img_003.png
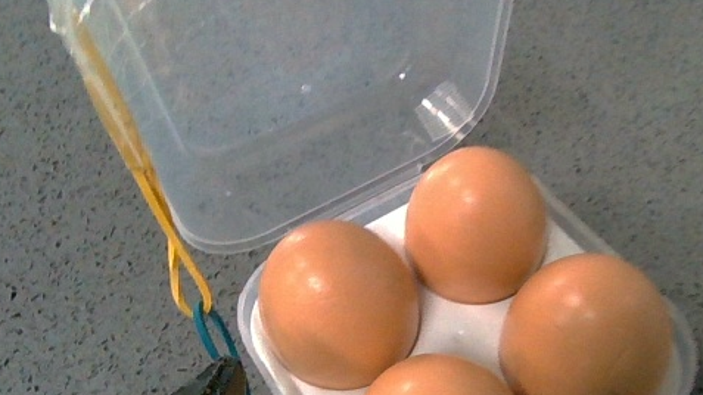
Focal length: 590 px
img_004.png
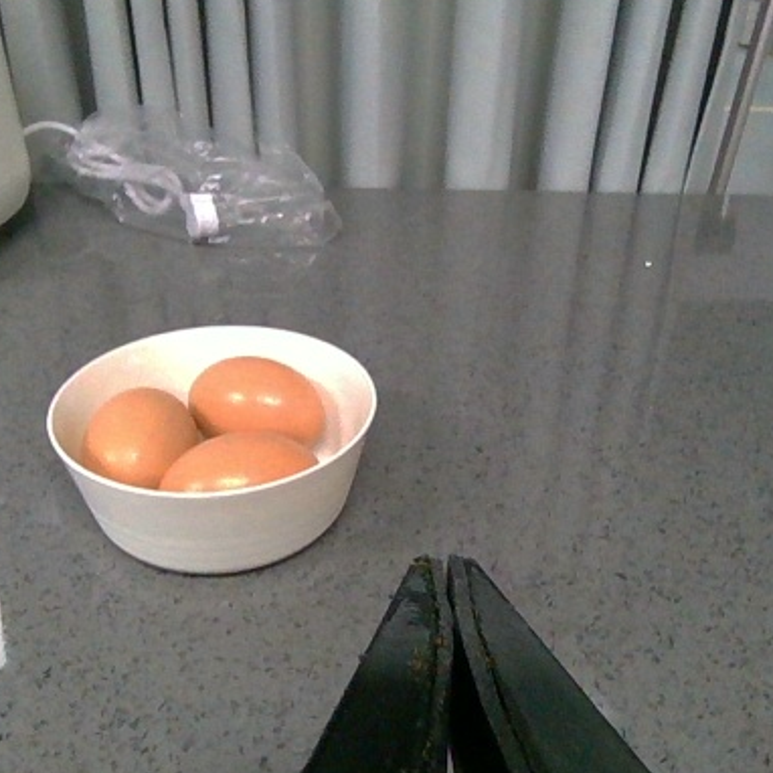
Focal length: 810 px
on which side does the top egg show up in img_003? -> right
